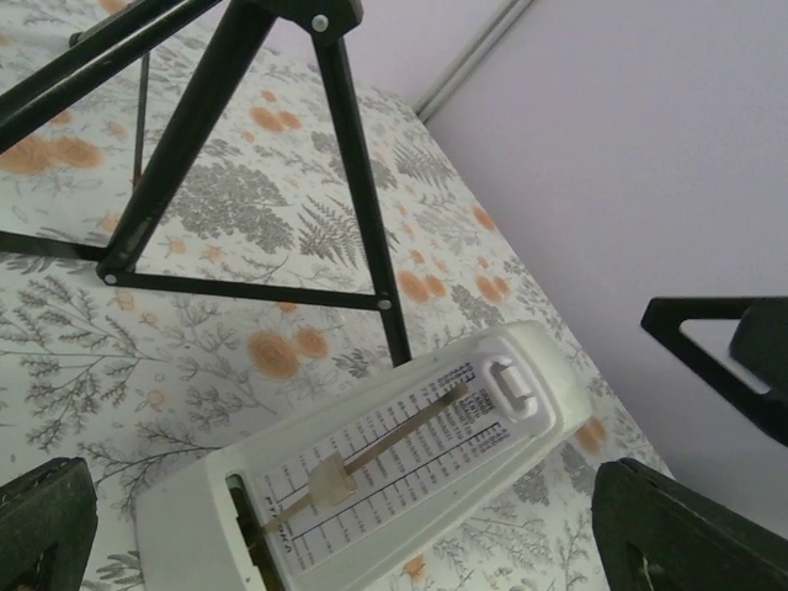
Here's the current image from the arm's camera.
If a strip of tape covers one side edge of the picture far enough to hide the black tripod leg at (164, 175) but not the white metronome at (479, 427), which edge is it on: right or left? Left.
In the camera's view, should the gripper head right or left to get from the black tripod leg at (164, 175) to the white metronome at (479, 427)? Right.
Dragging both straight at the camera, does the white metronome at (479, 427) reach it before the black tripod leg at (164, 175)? Yes.
